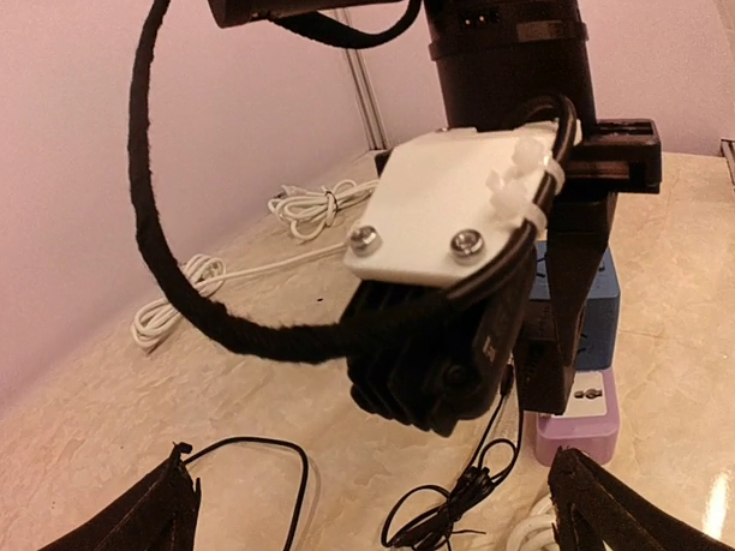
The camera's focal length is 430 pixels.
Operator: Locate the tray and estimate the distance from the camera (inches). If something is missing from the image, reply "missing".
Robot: missing
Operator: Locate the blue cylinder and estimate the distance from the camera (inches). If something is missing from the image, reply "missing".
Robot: missing
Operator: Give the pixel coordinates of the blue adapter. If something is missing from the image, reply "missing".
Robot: x=599, y=307
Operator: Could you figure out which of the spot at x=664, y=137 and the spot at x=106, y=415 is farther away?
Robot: the spot at x=664, y=137
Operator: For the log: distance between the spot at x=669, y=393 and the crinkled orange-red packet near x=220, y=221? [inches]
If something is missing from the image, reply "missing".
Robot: missing
